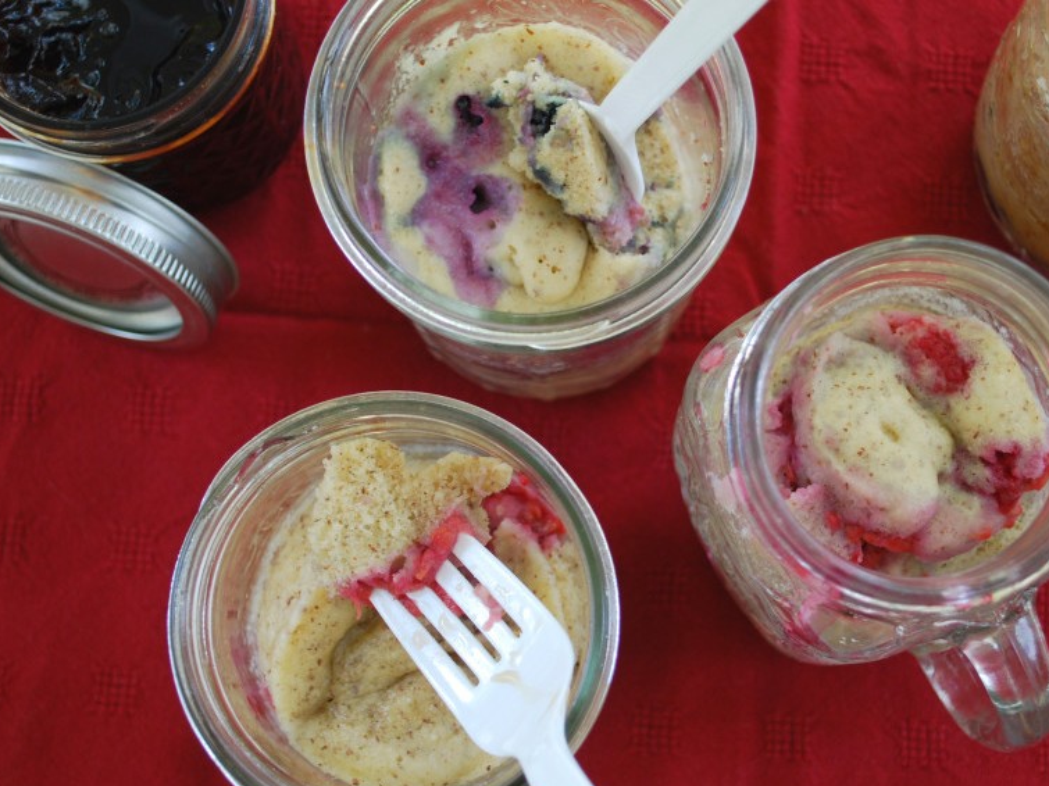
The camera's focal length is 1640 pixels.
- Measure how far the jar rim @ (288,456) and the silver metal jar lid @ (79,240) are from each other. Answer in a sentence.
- The actual distance between the jar rim @ (288,456) and the silver metal jar lid @ (79,240) is close to 7.0 cm.
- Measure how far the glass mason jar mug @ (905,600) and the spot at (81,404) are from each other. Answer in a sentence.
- The actual distance between the glass mason jar mug @ (905,600) and the spot at (81,404) is close to 20.5 cm.
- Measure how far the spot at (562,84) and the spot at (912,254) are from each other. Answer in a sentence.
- The actual distance between the spot at (562,84) and the spot at (912,254) is close to 8.1 cm.
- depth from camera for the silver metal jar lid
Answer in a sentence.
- The image puts the silver metal jar lid at a depth of 36.0 cm.
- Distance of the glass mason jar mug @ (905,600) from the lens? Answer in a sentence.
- The range from the camera to the glass mason jar mug @ (905,600) is 29.7 cm.
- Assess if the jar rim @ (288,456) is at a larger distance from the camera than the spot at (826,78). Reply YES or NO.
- NO
